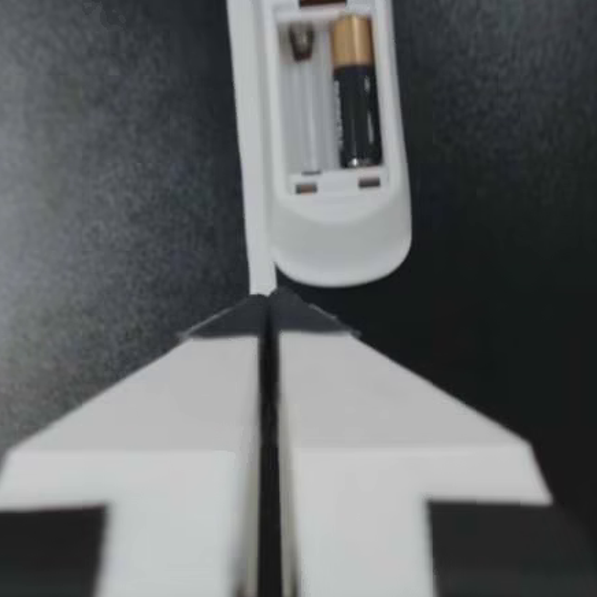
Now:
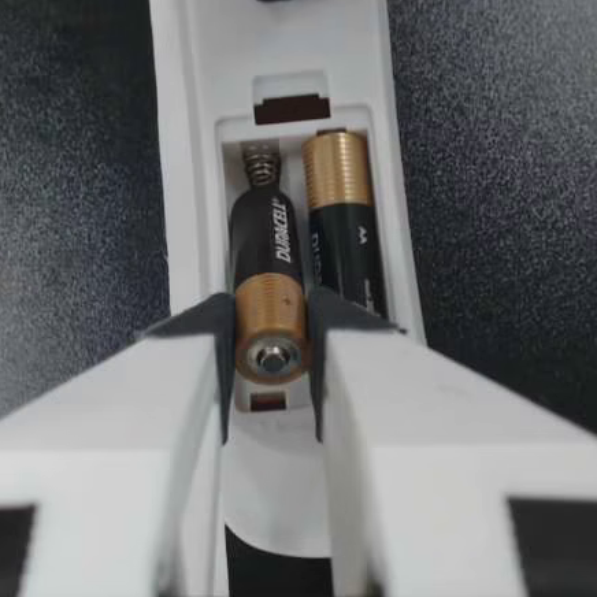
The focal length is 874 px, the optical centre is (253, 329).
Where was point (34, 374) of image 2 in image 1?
[149, 178]
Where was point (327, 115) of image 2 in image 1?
[345, 2]
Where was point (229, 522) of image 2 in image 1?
[279, 268]
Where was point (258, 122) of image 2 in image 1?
[300, 6]
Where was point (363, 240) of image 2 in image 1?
[367, 88]
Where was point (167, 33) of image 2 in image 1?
out of view
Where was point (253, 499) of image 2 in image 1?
[296, 252]
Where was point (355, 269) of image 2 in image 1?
[361, 107]
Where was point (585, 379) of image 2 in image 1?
[508, 182]
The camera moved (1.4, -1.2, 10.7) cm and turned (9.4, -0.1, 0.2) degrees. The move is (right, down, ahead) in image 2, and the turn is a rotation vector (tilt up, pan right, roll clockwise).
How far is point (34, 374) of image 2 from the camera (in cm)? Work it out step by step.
Same point in image 1: (149, 178)
Lens distortion: small
Corrected for the turn = (149, 178) rotated by (-9.4, 0.1, -0.2) degrees = (152, 323)
Parallax in x = 152 − 34 = 118 px
Pixels from centre = 152 − 253 = -101 px
Depth = (focal length × move right − pixels from centre × move ahead) / parallax = (874 × 1.4 − (-101) × 10.7) / 118 = (1223.6 − (-1080.7)) / 118 = 2304.3 / 118 = 19.5 cm
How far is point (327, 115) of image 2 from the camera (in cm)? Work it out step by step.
Same point in image 1: (345, 2)
Lens distortion: small
Corrected for the turn = (345, 2) rotated by (-9.4, 0.1, -0.2) degrees = (341, 157)
Parallax in y = 157 − 115 = 42 px
Pixels from centre = 157 − 329 = -172 px
Depth = (focal length × move down − pixels from centre × move ahead) / parallax = (874 × (-1.2) − (-172) × 10.7) / 42 = (-1048.8 − (-1840.4)) / 42 = 791.6 / 42 = 18.8 cm
